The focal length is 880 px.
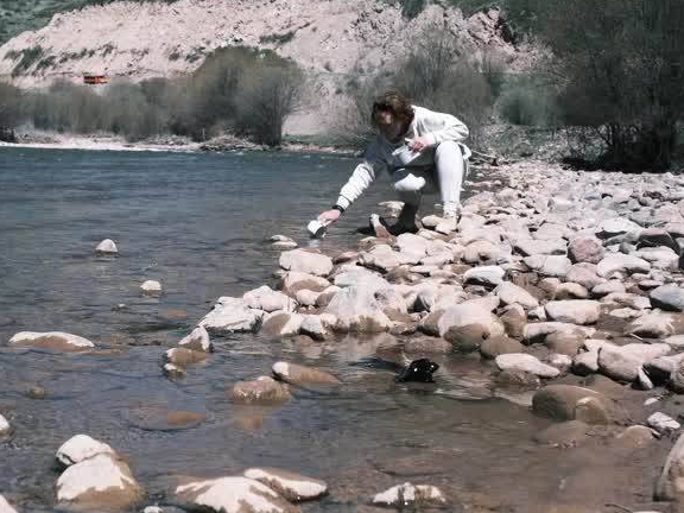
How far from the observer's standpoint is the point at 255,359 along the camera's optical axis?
4.88 m

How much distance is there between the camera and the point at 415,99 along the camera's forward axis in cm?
4182

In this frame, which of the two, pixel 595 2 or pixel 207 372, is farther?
pixel 595 2

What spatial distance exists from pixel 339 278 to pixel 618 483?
3690mm

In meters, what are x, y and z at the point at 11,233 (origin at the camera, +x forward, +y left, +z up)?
(9.92, 3.84, 0.27)

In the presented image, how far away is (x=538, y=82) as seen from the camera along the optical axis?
42.2m

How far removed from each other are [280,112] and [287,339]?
45.0m

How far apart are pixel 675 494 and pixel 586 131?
98.5 ft

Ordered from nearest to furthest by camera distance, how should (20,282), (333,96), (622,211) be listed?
(20,282) → (622,211) → (333,96)

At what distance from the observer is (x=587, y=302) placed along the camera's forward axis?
5632mm

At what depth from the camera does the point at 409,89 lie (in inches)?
1665

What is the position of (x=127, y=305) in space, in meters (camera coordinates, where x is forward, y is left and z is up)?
(6.16, 1.52, -0.35)

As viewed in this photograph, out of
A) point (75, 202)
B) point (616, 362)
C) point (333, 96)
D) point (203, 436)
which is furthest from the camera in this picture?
point (333, 96)

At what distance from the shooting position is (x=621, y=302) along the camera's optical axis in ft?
19.5

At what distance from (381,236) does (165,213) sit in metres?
4.64

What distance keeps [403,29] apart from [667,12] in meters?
37.8

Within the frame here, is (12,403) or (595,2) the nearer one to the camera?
(12,403)

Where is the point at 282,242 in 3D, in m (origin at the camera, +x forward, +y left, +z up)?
(9.60, 0.66, 0.15)

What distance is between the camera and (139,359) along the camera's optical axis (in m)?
4.75

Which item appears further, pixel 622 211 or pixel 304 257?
pixel 622 211

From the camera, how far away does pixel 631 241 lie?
8013 mm

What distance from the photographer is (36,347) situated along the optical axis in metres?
4.85

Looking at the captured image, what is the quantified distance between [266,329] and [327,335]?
39cm
